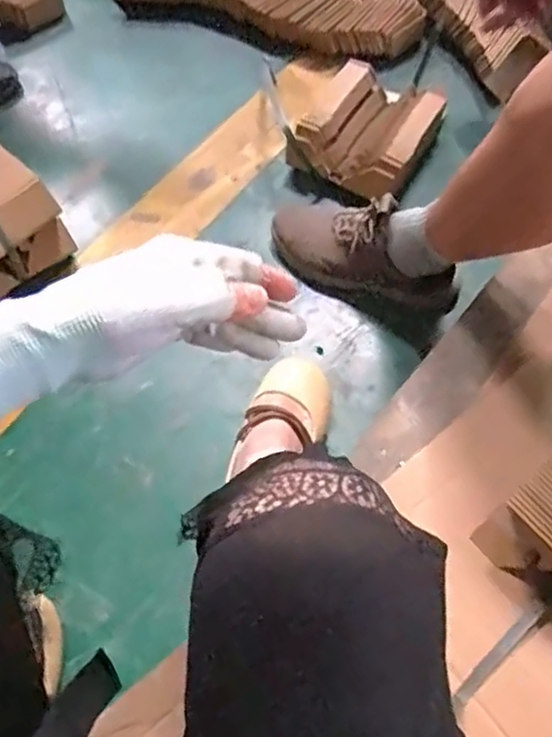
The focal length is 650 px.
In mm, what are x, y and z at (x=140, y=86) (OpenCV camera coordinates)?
(-212, -444, 1029)

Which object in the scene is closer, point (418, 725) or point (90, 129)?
point (418, 725)

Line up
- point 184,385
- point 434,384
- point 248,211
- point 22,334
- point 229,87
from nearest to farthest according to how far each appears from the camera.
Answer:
point 22,334 → point 434,384 → point 184,385 → point 248,211 → point 229,87

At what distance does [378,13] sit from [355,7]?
1.51 inches

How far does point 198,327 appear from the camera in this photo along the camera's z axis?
1.309 ft

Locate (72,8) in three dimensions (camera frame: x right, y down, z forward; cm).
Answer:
(-35.0, -62.1, 113.1)

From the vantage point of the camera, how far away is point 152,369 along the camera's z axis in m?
0.798

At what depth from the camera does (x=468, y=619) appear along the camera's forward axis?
537 mm

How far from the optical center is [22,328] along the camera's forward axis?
30.8cm

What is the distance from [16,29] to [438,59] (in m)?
0.730

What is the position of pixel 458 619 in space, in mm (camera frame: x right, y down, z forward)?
(153, 210, 537)

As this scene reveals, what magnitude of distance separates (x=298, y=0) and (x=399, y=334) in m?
0.594

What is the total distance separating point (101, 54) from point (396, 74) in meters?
0.482

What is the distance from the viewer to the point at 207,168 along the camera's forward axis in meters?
0.978

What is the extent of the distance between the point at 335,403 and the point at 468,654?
0.353 metres

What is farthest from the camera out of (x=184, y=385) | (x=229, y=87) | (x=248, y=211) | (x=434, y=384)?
(x=229, y=87)

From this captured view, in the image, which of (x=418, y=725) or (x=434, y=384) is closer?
(x=418, y=725)

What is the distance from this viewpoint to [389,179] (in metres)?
0.903

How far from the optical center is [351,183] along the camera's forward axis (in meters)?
0.917

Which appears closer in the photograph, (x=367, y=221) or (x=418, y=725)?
(x=418, y=725)

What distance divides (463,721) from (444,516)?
164 mm

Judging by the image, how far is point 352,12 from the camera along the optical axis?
1048 mm

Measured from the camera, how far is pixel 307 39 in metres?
1.054
